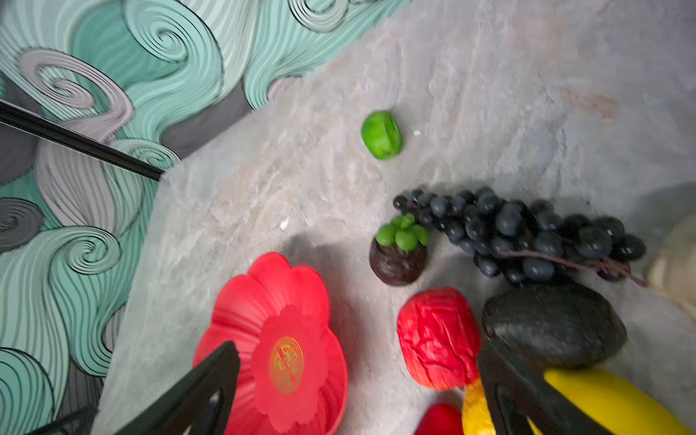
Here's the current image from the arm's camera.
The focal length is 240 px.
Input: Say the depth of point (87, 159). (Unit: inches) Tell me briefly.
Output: Seen from the camera, point (87, 159) lies at a depth of 26.5 in.
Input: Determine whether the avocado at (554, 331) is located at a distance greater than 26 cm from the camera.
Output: No
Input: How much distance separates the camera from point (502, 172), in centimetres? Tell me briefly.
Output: Point (502, 172) has a depth from the camera of 25.6 cm.
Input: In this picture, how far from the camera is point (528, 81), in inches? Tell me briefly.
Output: From the viewpoint of this photo, point (528, 81) is 10.7 in away.
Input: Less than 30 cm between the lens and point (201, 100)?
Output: No
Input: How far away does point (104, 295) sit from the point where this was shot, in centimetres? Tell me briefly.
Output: In camera coordinates, point (104, 295) has a depth of 63.6 cm.
